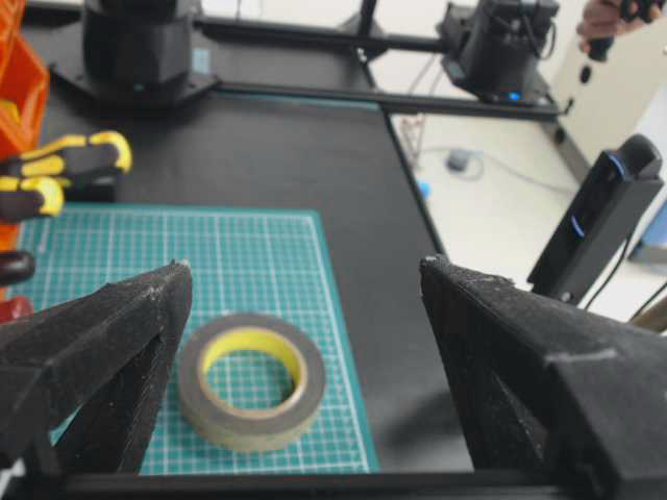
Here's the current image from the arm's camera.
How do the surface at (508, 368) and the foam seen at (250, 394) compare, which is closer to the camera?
surface at (508, 368)
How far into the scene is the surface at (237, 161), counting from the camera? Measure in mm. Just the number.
741
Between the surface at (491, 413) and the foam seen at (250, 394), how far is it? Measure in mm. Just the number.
426
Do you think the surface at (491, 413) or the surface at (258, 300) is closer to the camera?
surface at (491, 413)
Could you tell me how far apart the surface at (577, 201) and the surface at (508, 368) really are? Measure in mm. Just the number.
402
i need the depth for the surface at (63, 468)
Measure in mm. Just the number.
122
